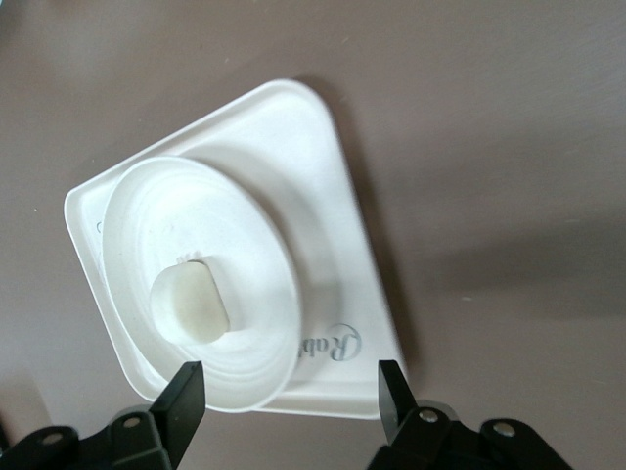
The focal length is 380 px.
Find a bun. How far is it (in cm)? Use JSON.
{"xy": [192, 303], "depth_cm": 28.5}
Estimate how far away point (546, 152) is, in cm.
17.2
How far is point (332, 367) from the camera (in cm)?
26.3
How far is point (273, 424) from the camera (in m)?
0.314
